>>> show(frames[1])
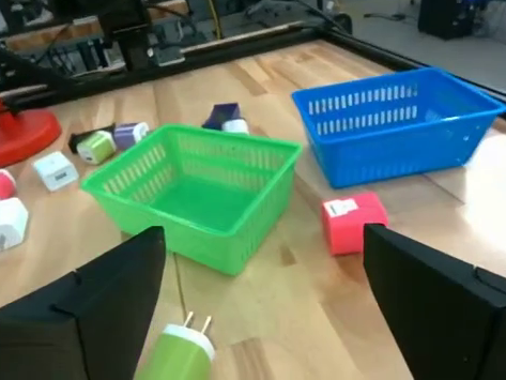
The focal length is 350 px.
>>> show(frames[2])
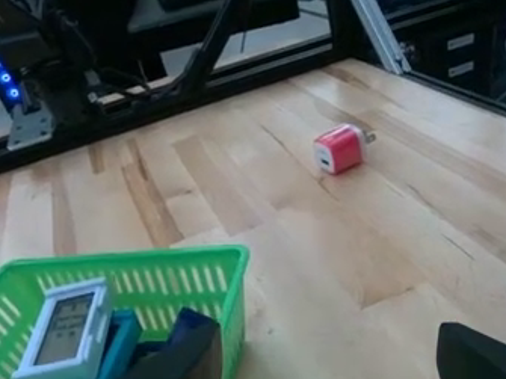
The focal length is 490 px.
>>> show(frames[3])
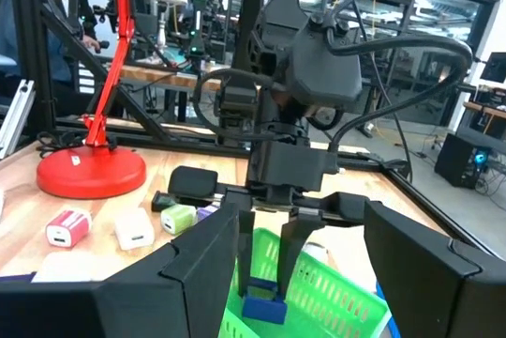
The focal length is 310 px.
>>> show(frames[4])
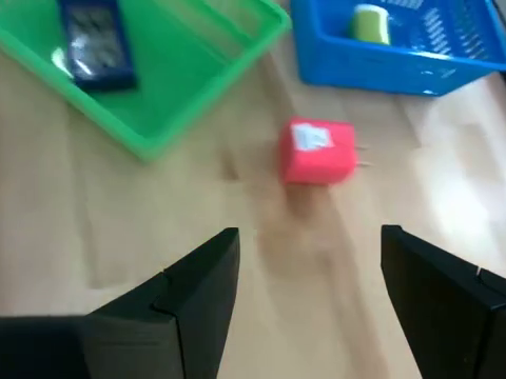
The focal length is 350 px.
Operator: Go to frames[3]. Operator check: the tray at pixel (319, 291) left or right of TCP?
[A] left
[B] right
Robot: B
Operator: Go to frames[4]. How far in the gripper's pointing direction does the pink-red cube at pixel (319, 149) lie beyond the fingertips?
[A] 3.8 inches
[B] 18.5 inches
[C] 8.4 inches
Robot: A
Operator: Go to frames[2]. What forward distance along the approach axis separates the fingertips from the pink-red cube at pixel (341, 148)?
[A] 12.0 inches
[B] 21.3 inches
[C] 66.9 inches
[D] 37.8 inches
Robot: A
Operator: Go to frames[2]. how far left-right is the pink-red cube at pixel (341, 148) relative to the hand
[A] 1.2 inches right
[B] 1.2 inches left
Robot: A
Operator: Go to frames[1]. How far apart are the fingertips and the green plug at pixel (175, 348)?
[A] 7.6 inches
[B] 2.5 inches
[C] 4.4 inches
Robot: C
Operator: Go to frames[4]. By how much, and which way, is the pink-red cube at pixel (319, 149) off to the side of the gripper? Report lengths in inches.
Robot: 0.3 inches right
